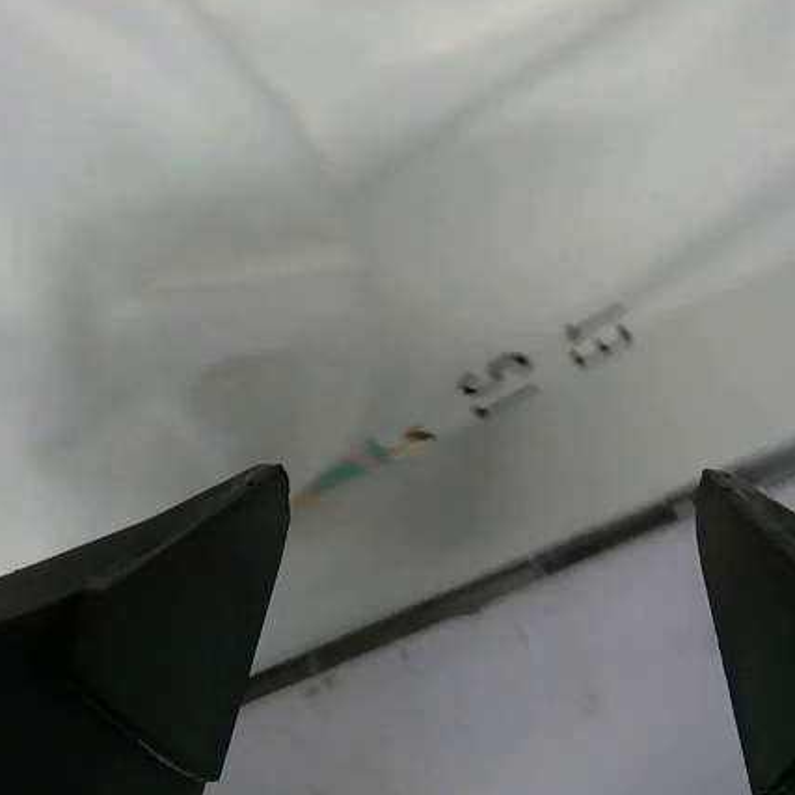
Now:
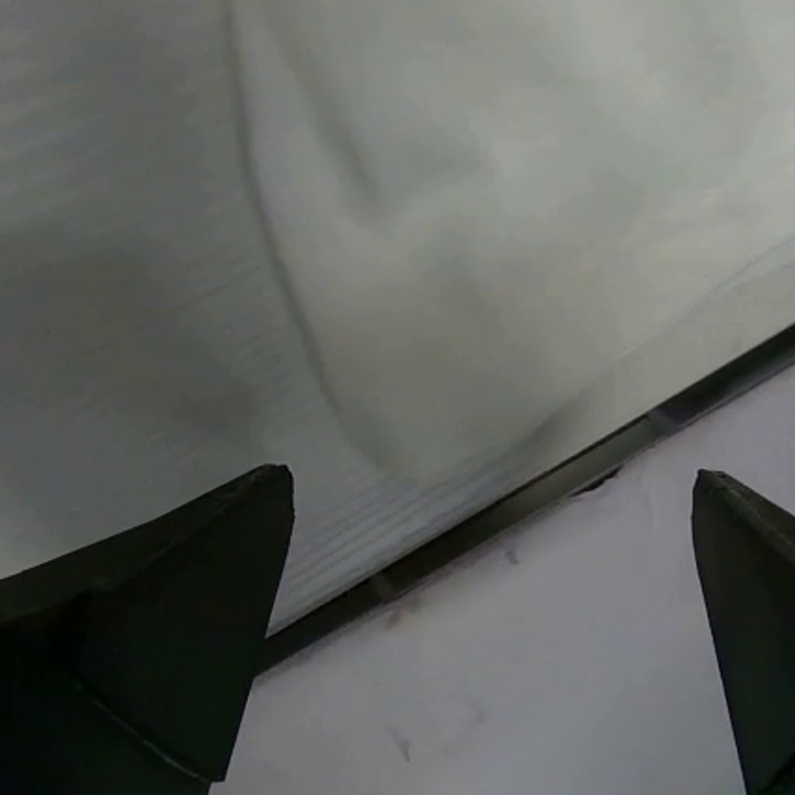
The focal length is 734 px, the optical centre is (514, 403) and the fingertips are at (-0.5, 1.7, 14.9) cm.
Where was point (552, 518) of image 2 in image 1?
[440, 632]
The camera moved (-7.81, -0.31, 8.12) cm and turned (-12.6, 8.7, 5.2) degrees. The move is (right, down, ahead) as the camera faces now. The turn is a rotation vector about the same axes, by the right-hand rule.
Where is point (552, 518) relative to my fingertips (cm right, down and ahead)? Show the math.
Match in image 1: (440, 632)
Lens distortion: small
Corrected for the turn = (440, 632) rotated by (12.6, -8.7, -5.2) degrees = (344, 478)
Parallax in x = 344 - 552 = -208 px
Pixels from centre = 344 - 514 = -170 px
Depth = (focal length · move right - pixels from centre · move ahead) / parallax = (734 · (-7.81) - (-170) · 8.12) / (-208) = (-5732.54 - (-1380.4)) / (-208) = -4352.14 / (-208) = 20.9 cm
Right of the camera = (x - centre x) · depth / focal length = (552 - 514) · 20.9 / 734 = 1.1 cm
Down from the camera = (y - centre y) · depth / focal length = (518 - 403) · 20.9 / 734 = 3.3 cm
Offset = (right, down, depth) - fingertips = (1.1, 3.3, 20.9) - (-0.5, 1.7, 14.9) = (1.6, 1.6, 6.0) cm
Would the fingertips close on that exact spot? no
